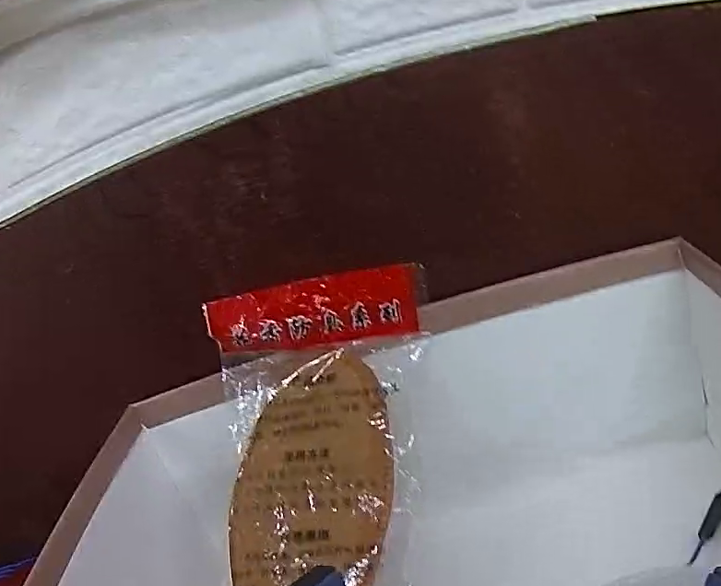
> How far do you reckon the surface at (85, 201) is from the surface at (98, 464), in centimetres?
I get 13.1 centimetres.
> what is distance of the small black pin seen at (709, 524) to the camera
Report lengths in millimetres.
Its depth is about 273 millimetres.
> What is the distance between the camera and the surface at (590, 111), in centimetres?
30.7 centimetres, roughly.
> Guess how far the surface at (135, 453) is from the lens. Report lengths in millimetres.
I'd estimate 333 millimetres.
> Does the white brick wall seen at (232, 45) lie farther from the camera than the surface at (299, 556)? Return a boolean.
true
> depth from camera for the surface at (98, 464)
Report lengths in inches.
Estimated at 12.1 inches.
